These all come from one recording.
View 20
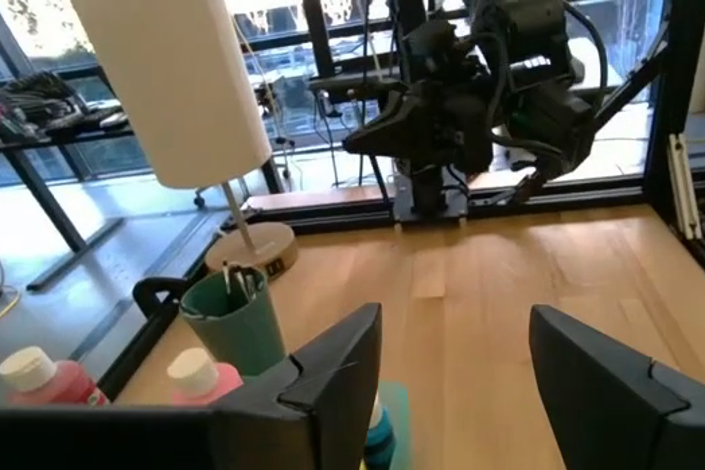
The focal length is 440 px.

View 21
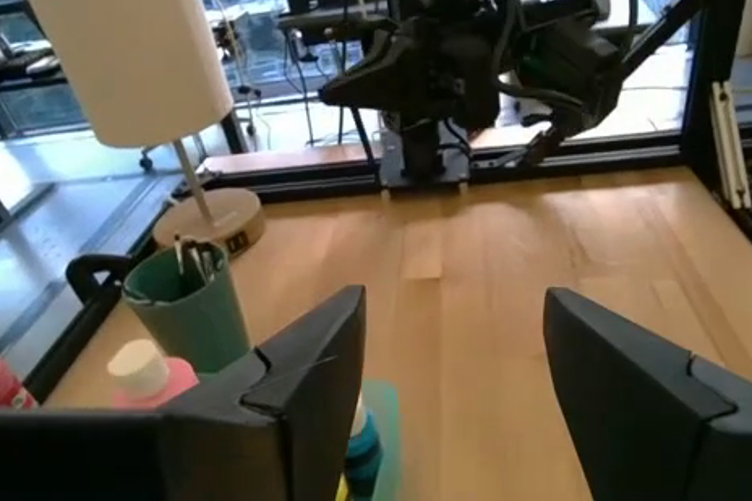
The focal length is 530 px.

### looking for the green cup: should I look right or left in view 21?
left

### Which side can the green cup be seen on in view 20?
left

